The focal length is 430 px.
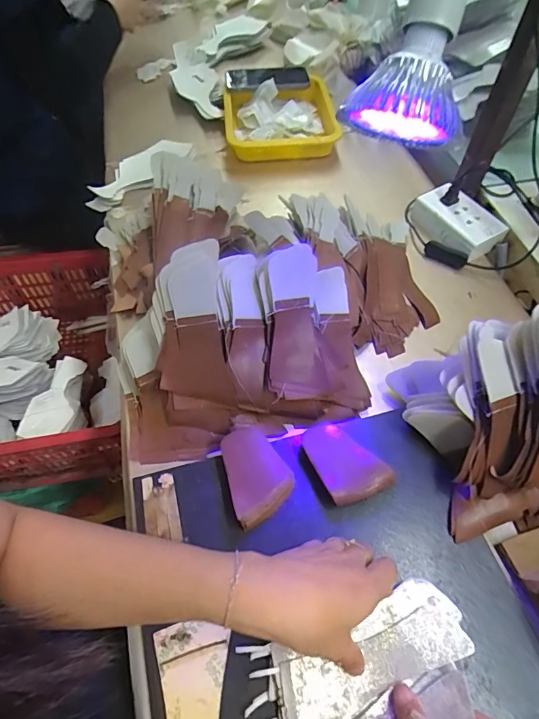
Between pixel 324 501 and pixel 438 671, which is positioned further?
pixel 324 501

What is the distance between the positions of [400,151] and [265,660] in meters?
0.748

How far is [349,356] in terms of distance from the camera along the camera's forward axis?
1.558ft

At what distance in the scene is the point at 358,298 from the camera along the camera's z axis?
522 millimetres

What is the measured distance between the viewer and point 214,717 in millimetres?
319

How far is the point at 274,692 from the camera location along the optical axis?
1.070 feet

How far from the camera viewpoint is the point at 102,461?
78.9 cm

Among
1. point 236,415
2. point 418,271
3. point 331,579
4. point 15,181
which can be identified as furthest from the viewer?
point 15,181

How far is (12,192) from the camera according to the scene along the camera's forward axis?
79.3cm

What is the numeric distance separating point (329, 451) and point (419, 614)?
150 mm

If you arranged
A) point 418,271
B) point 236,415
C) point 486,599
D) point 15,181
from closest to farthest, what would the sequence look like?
point 486,599 → point 236,415 → point 418,271 → point 15,181

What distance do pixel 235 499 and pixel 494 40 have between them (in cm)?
85.1

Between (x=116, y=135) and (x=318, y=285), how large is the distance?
83.0 cm

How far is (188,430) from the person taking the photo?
46.0cm

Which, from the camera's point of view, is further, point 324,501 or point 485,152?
point 485,152

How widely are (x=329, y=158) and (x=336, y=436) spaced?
532mm

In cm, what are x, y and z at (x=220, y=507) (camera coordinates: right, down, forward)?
(-4.7, 14.2, 41.0)

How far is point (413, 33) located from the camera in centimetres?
29.2

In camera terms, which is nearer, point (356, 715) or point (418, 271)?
point (356, 715)

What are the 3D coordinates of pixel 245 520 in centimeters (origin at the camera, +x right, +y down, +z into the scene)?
(-2.2, 14.5, 38.6)

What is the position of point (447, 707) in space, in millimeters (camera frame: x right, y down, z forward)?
(128, 249, 308)

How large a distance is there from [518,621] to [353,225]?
0.457 meters

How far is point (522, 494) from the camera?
0.399 meters
